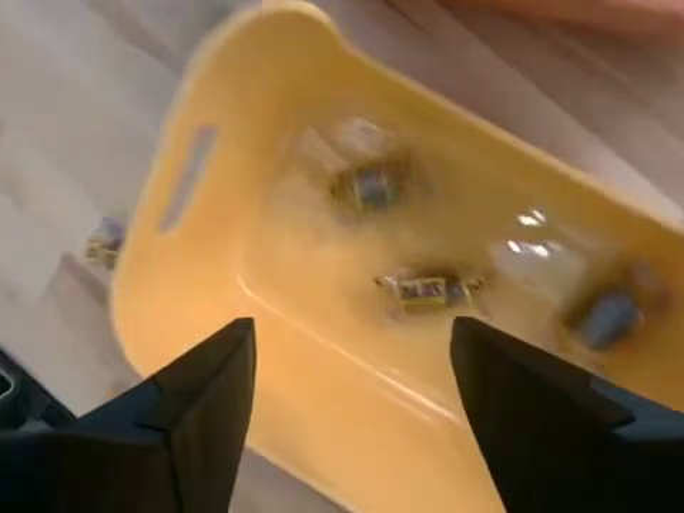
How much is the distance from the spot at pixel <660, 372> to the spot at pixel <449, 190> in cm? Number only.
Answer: 12.3
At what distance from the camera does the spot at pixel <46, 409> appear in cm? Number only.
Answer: 29.2
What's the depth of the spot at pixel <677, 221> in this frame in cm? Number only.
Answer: 19.6
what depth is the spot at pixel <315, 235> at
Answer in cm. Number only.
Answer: 22.6
